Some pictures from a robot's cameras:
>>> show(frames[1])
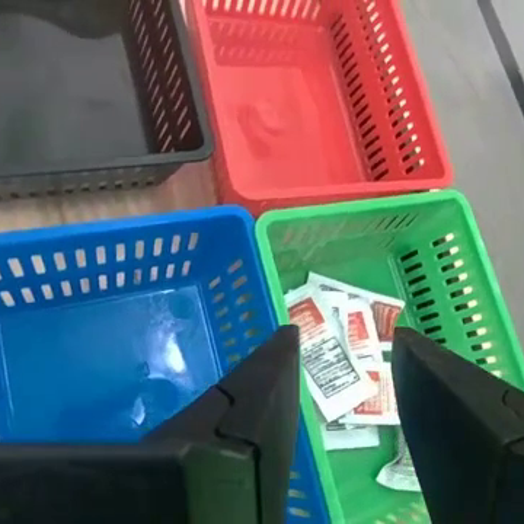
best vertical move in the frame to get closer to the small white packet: down
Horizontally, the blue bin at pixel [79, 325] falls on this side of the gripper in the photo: left
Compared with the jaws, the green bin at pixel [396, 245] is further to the right in the image.
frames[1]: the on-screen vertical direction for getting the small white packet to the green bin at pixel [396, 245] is up
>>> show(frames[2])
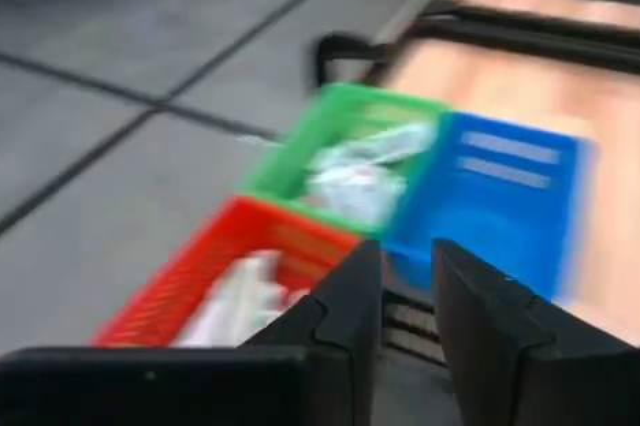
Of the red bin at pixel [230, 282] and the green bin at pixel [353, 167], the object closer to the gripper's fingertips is the red bin.
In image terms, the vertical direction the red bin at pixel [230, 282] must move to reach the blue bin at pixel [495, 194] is up.
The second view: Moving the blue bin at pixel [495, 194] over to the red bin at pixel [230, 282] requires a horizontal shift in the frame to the left.
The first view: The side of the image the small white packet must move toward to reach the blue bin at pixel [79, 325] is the left.
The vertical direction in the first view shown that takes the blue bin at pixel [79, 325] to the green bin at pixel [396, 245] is up.
